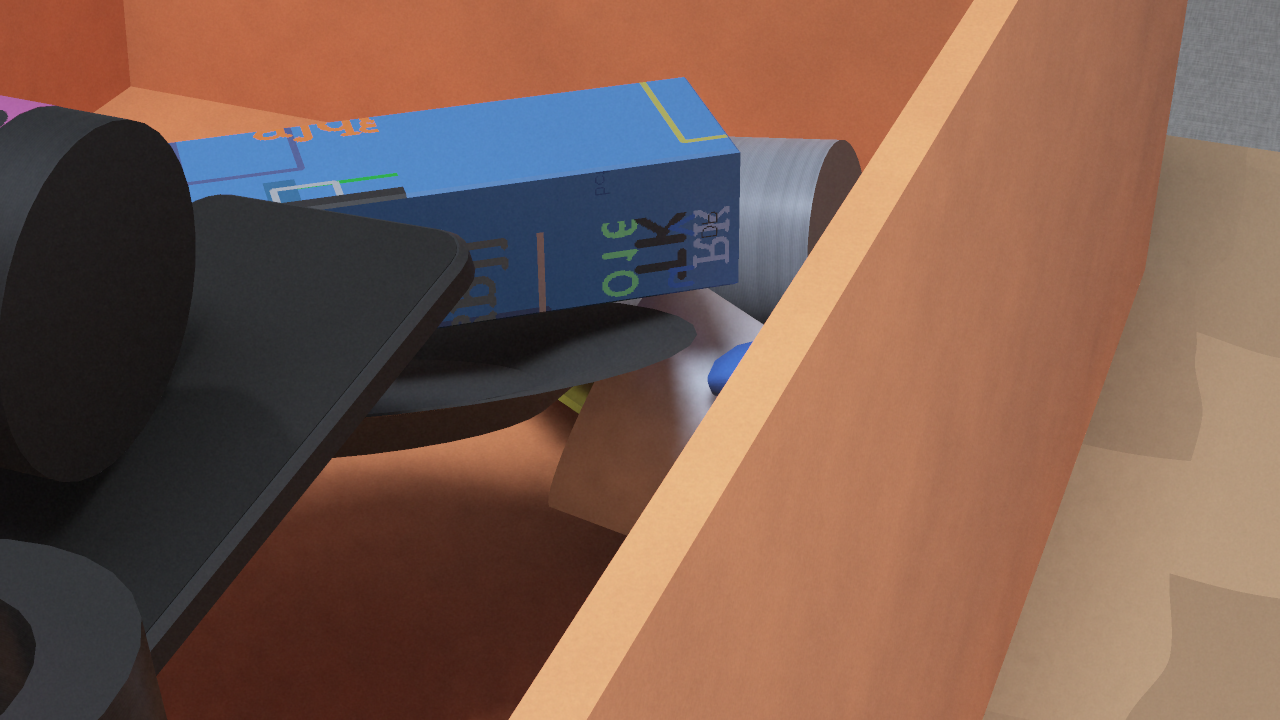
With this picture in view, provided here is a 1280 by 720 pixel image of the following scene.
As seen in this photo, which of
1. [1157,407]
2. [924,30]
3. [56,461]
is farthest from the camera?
[924,30]

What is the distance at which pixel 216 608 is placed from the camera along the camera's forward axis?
23.80 inches

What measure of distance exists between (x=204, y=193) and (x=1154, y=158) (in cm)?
34.7

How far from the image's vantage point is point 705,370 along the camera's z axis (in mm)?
572

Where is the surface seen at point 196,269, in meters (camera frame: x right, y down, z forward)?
(-0.091, -0.019, 0.471)

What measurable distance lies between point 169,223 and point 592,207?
128 mm

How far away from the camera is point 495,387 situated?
0.532 meters

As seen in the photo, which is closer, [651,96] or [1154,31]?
[651,96]

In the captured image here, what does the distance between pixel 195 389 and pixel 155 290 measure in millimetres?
23

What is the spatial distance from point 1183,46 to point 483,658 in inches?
89.88

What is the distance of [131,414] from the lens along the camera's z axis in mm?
429

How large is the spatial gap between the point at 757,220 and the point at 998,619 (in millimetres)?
127

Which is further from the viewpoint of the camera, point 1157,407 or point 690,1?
point 690,1

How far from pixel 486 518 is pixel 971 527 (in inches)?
7.72

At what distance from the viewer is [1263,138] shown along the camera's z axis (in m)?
2.500

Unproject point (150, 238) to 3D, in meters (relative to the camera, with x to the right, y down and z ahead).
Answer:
(-0.090, -0.022, 0.424)

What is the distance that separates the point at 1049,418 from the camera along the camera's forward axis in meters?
0.591

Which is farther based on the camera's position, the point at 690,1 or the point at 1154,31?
the point at 690,1

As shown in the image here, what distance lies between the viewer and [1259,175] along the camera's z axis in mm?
864

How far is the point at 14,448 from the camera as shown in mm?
395

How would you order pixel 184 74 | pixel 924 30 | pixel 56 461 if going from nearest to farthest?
pixel 56 461, pixel 924 30, pixel 184 74

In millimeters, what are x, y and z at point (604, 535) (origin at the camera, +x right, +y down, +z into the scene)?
(-10, 49, 639)

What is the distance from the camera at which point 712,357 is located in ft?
1.882
